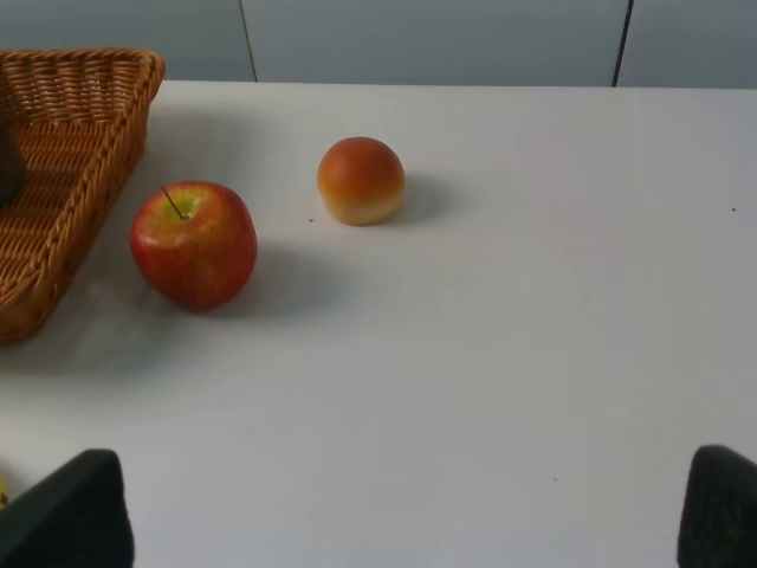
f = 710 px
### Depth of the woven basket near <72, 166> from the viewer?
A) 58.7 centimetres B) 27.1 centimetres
A

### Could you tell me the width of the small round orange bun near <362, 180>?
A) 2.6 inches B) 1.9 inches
A

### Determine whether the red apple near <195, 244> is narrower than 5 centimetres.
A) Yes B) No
B

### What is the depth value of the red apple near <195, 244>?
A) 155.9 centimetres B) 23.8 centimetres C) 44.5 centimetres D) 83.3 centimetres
C

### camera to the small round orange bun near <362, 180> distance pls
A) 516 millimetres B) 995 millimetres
A

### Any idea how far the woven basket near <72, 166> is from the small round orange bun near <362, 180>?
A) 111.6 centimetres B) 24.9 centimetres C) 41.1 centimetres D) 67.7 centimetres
B

